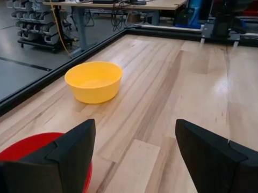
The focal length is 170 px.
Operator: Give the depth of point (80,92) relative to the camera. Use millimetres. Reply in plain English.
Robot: From the lens, point (80,92) is about 335 mm away.
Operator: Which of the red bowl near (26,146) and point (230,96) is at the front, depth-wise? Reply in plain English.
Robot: From the camera's viewpoint, the closer of the red bowl near (26,146) and point (230,96) is the red bowl near (26,146).
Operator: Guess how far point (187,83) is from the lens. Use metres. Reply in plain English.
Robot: Along the camera's viewing axis, point (187,83) is 0.437 m out.
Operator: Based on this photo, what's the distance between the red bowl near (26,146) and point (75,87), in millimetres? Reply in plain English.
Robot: In the real scene, the red bowl near (26,146) and point (75,87) are separated by 141 mm, point to point.
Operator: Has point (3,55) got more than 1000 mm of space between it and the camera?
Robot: yes
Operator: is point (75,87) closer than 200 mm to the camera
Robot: no
